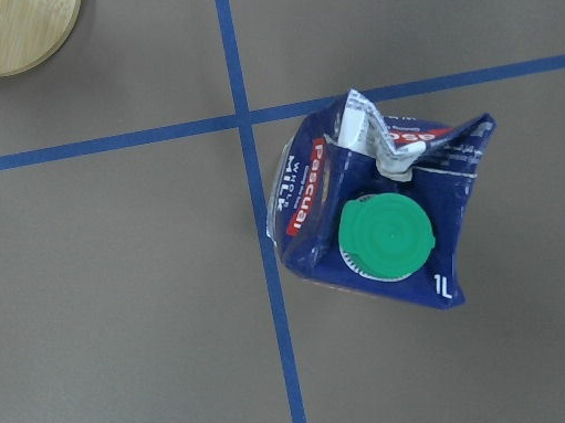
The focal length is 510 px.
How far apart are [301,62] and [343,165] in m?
0.222

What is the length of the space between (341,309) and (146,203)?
0.165 m

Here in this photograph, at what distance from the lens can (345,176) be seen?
0.186 meters

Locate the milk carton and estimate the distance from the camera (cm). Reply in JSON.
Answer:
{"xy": [382, 208], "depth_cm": 19.1}

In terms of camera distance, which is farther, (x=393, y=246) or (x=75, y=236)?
(x=75, y=236)

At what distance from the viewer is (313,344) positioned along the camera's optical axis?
386mm

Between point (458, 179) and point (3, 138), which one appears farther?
point (3, 138)

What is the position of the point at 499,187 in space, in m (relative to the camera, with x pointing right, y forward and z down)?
(0.161, 0.391, -0.018)

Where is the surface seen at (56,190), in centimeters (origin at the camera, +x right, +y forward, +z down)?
(-16.8, 37.6, -1.6)

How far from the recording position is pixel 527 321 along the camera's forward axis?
1.288 feet

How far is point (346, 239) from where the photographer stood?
0.190m

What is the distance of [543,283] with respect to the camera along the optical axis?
39.3 cm

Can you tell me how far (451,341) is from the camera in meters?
0.390

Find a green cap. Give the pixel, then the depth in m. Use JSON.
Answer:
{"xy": [384, 236], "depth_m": 0.191}

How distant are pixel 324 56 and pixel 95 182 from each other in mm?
195

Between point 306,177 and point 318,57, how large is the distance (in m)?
0.173

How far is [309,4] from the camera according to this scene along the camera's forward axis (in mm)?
384

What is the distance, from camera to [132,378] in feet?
1.246

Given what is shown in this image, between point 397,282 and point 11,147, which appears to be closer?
point 397,282
